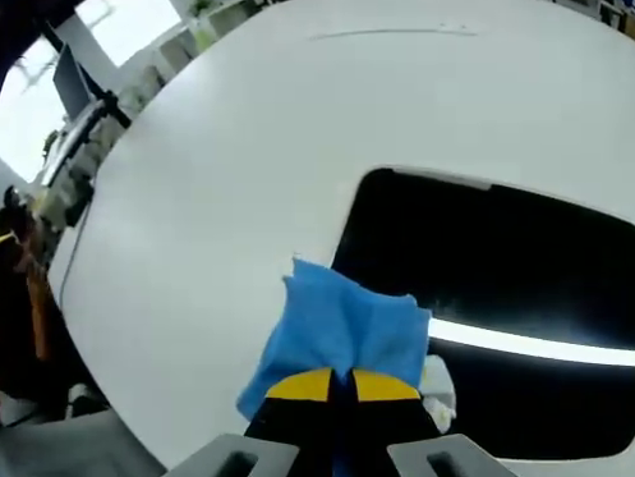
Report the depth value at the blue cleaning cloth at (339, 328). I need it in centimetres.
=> 11.6 cm from the camera.
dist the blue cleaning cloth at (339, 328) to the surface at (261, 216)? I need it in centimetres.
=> Somewhere around 11.6 cm.
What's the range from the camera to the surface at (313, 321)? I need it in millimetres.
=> It's 120 mm away.
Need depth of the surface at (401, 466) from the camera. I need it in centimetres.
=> About 4.7 cm.
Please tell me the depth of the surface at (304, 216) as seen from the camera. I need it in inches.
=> 7.4 in, roughly.
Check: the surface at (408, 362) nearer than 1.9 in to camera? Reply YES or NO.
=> NO.
